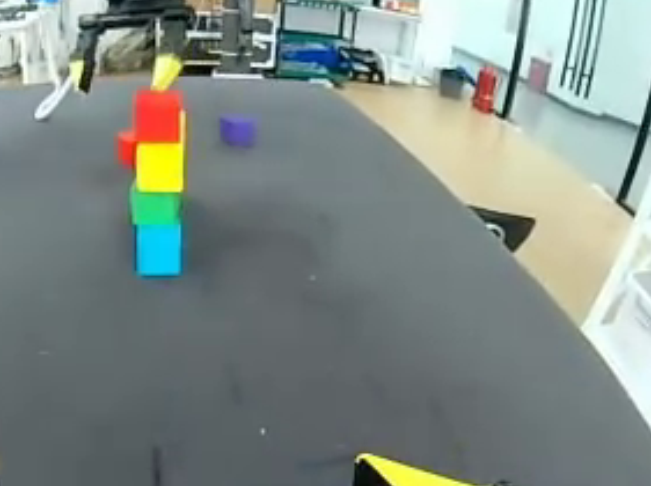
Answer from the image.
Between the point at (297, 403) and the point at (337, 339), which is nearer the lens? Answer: The point at (297, 403) is closer.
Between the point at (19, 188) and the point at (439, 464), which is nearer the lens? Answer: The point at (439, 464) is closer.
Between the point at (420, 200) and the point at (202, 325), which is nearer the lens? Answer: The point at (202, 325) is closer.
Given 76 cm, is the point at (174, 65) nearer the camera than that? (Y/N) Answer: Y
